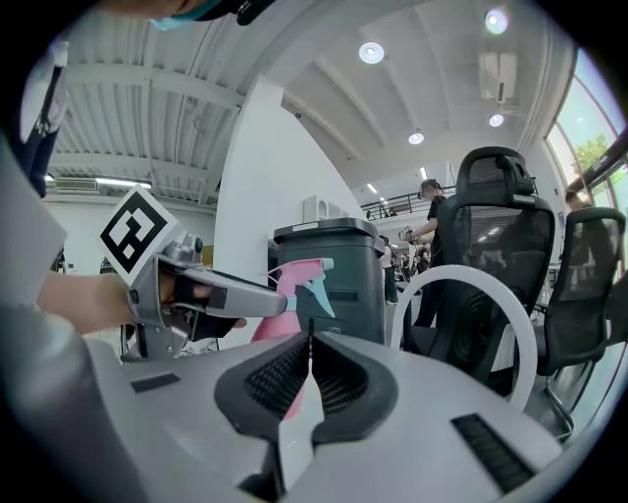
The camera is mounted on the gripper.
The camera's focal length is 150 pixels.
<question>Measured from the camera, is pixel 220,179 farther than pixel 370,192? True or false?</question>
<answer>False.</answer>
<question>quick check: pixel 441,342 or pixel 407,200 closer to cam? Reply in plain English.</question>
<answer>I'd say pixel 441,342.</answer>
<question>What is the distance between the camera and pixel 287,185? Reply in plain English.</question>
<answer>Somewhere near 6.2 ft.</answer>
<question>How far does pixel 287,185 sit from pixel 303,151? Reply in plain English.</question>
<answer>Roughly 2.9 ft in a straight line.</answer>
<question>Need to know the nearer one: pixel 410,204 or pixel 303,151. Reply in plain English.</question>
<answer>Pixel 303,151 sits closer.</answer>
